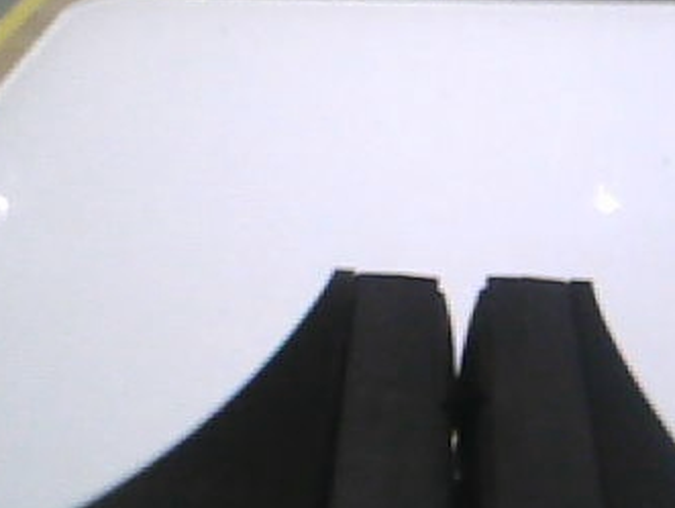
- nearer the camera, the point at (x=317, y=1) or the point at (x=390, y=243): The point at (x=390, y=243)
- the point at (x=317, y=1) → the point at (x=359, y=311) length: 0.780 m
- the point at (x=102, y=198)/the point at (x=645, y=400) farther from lens: The point at (x=102, y=198)
- 3D distance between the point at (x=390, y=243) and the point at (x=58, y=215): 0.201 m
- the point at (x=525, y=262) observed depth: 0.563 m
- the point at (x=359, y=311) z distance from camera: 0.106 m
- the point at (x=525, y=262) / the point at (x=102, y=198) distance: 0.262 m
